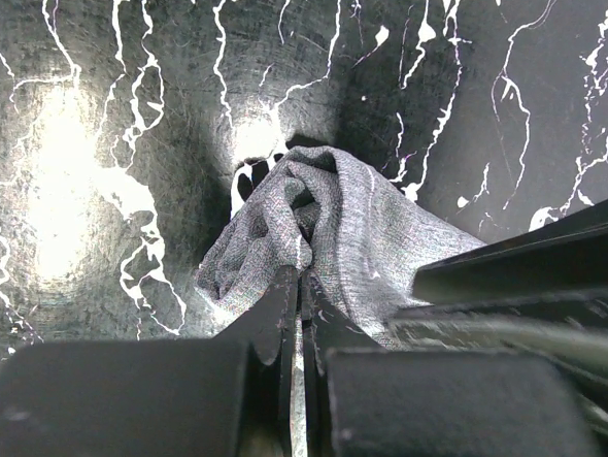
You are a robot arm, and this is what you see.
Tell me which of pixel (442, 95) and pixel (217, 23) sits nearer to the lens. Pixel (217, 23).
If you measured straight from pixel (230, 196) to pixel (174, 148) with a ruler, what would you get? Approximately 2.9 centimeters.
For my depth test, please say which of pixel (521, 164) and pixel (174, 148) is the farther object. Pixel (521, 164).
In this photo, does pixel (459, 282) lie less than 20 centimeters from the point the shot was taken from? Yep.
Pixel (230, 196) is how far from the camera? Approximately 16.8 centimeters.
Camera distance of pixel (154, 275)? Approximately 16.9 centimeters.
Between pixel (459, 282) and pixel (154, 275), what's the distance? Approximately 12.0 centimeters.
Give an estimate of the distance between pixel (217, 23) and pixel (521, 164). Approximately 16.3 centimeters.
